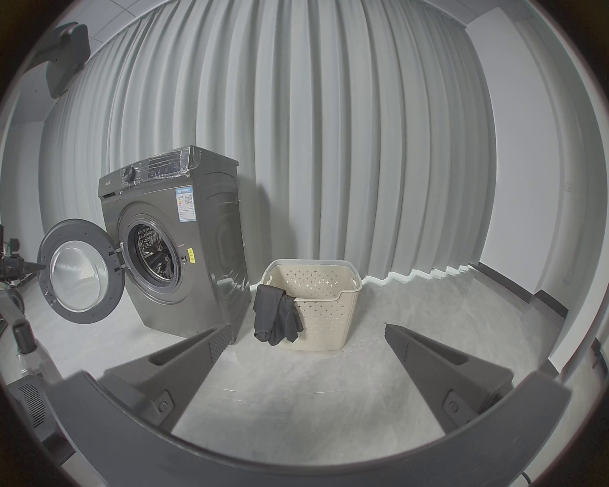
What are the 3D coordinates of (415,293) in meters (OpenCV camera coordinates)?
(0.815, 0.371, 1.050)

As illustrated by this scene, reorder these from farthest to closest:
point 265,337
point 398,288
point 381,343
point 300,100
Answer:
point 398,288, point 300,100, point 381,343, point 265,337

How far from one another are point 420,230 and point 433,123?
0.809m

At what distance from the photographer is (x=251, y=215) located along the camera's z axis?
40.70 inches

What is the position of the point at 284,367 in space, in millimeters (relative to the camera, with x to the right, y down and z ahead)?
(-90, 534, 596)

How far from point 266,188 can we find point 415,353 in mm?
1021

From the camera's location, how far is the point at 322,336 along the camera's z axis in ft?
2.090

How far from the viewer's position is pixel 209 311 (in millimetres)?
596

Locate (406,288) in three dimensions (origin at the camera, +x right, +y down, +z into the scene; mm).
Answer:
(767, 351, 1110)

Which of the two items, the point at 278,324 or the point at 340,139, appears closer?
the point at 278,324

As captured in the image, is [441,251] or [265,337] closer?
[265,337]

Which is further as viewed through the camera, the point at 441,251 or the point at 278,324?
the point at 441,251

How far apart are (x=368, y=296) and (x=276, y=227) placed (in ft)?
2.534

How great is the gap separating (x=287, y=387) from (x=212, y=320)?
413mm

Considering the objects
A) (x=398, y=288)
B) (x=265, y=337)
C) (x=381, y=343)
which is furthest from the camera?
(x=398, y=288)

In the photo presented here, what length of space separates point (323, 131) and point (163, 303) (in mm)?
1268

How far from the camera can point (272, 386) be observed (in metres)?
0.509

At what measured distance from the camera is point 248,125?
84.5 centimetres

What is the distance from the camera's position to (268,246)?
1082 millimetres

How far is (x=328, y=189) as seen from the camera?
100.3 centimetres

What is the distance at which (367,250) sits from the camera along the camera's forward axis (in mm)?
1138

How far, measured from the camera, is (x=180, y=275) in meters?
0.546

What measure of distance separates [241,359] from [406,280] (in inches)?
50.80
